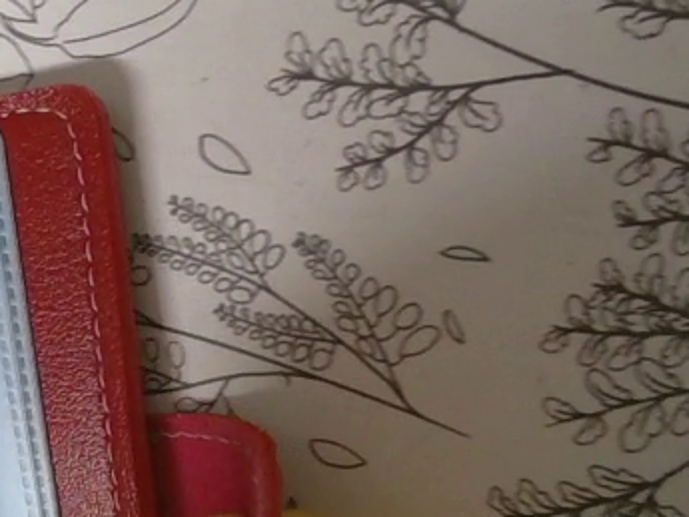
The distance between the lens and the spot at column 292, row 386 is 9.1 cm.
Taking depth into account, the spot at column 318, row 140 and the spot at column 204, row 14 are 2.0 cm apart.
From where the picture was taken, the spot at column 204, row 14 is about 8.8 cm away.
